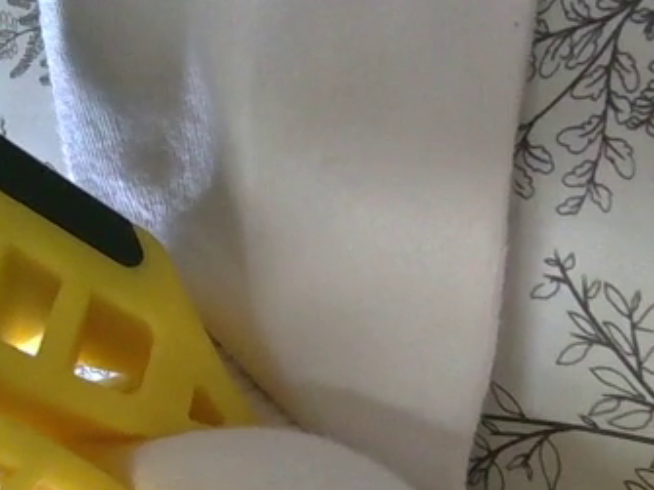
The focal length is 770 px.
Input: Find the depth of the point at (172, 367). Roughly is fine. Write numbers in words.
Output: four inches
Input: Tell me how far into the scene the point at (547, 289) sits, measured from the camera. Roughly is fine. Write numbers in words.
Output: four inches
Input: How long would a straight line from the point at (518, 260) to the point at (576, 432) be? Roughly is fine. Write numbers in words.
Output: one inch
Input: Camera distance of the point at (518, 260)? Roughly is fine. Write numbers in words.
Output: four inches
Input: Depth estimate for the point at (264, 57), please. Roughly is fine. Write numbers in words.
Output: four inches
